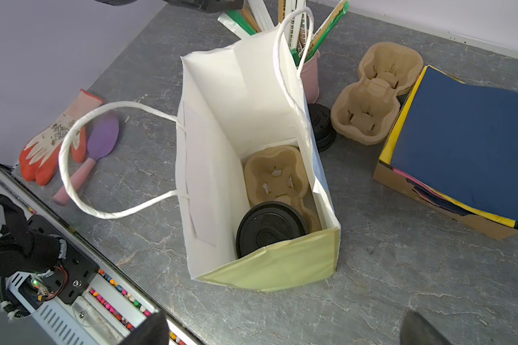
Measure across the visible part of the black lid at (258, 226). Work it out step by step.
Actual size ≈ 7.7 cm
Edge pixels: (236, 235), (299, 213)
Size in pixels = sqrt((299 - 236)^2 + (235 - 213)^2) = 67 px
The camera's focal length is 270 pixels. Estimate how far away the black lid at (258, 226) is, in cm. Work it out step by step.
Distance from the camera = focal length * actual size / size in pixels = 270 * 7.7 / 67 = 31.0 cm
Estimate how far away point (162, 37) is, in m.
0.718
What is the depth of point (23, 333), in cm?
46.5
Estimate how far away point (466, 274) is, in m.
0.405
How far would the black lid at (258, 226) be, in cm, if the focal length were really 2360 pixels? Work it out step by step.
Distance from the camera = focal length * actual size / size in pixels = 2360 * 7.7 / 67 = 271.2 cm
